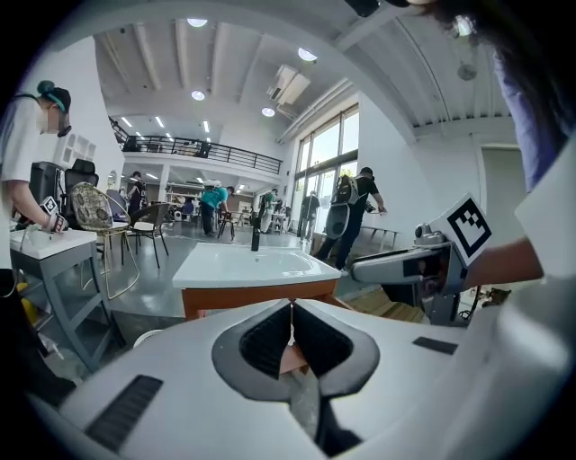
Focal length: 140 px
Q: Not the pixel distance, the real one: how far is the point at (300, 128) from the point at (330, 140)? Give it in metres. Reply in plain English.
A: Straight-line distance, the point at (300, 128) to the point at (330, 140): 1.813 m.
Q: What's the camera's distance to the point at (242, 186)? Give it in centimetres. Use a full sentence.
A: From where the picture was taken, the point at (242, 186) is about 659.4 cm away.
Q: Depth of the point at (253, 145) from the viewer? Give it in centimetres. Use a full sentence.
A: The camera sees the point at (253, 145) at a depth of 543.3 cm.
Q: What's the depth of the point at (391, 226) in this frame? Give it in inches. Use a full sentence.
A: The point at (391, 226) appears at a camera distance of 81.7 in.
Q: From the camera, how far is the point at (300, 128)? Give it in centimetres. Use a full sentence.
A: The camera sees the point at (300, 128) at a depth of 489.4 cm.
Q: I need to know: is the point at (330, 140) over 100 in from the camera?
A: yes
